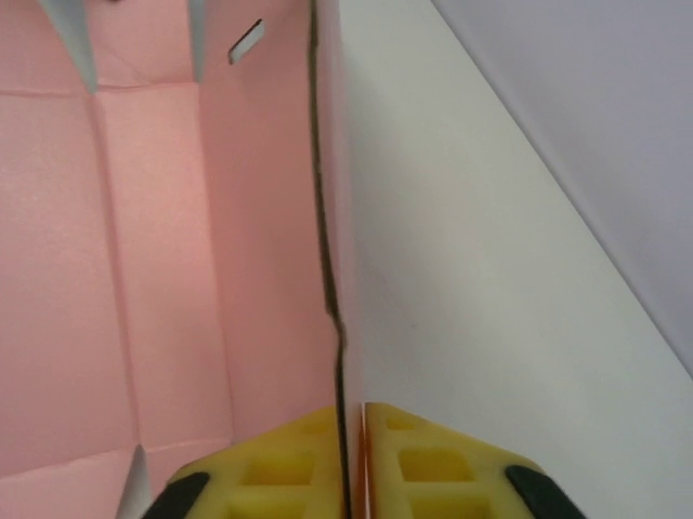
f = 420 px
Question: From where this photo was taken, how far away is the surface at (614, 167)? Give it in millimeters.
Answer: 421 millimeters

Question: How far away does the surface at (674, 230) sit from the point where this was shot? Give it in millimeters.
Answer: 400 millimeters

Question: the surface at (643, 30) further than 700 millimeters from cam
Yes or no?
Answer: No

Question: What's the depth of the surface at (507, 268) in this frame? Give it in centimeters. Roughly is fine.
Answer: 35 centimeters

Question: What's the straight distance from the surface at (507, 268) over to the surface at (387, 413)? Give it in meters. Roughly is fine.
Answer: 0.30 meters

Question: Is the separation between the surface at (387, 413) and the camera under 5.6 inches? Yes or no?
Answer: Yes

